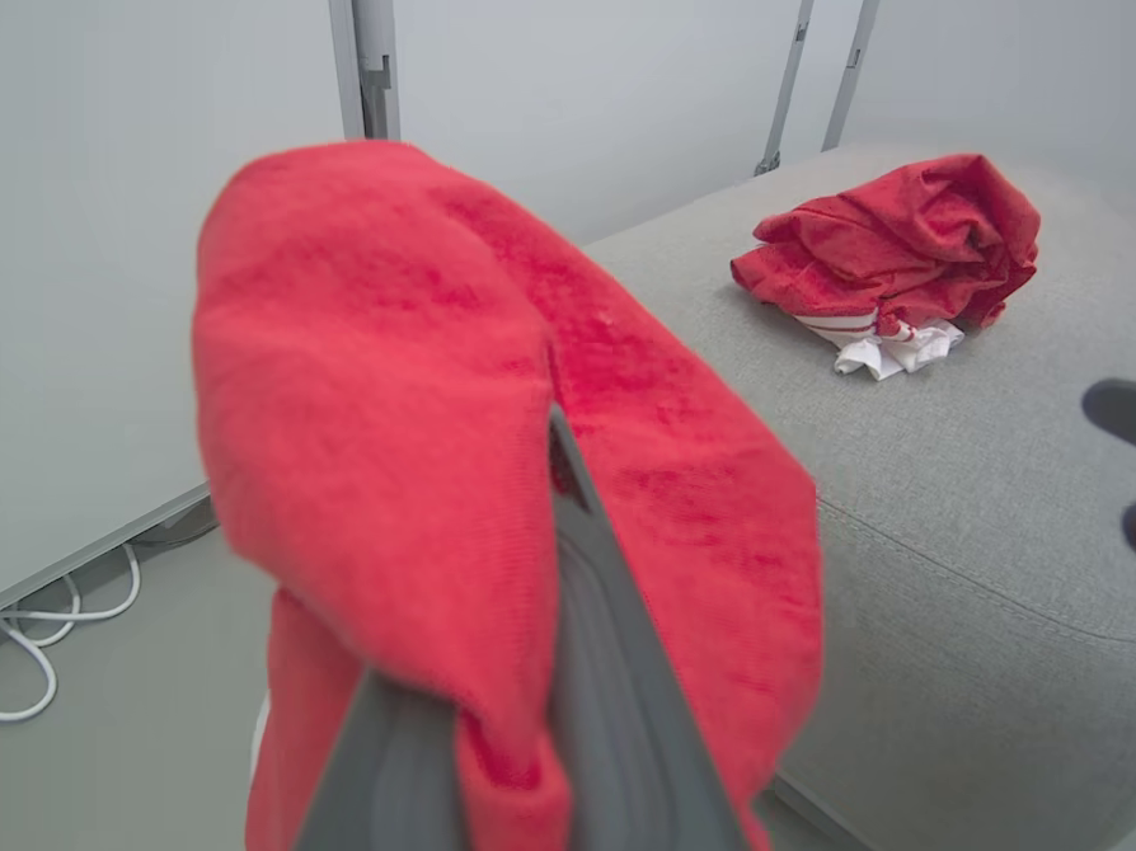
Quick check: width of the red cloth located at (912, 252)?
0.101 meters
